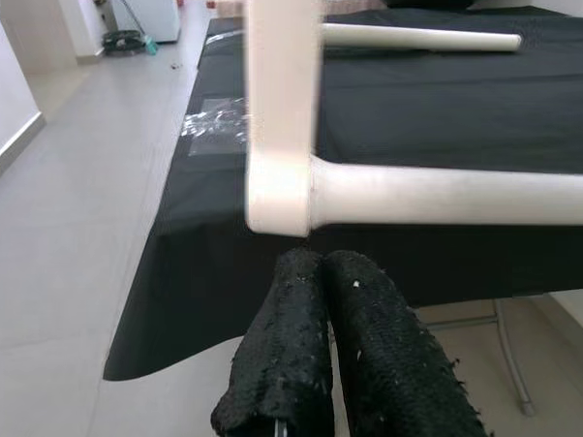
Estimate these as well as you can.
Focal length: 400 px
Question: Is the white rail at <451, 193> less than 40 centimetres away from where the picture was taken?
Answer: yes

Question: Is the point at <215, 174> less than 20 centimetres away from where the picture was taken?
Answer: no

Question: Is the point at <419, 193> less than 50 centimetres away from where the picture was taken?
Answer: yes

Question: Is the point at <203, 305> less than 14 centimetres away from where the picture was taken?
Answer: no

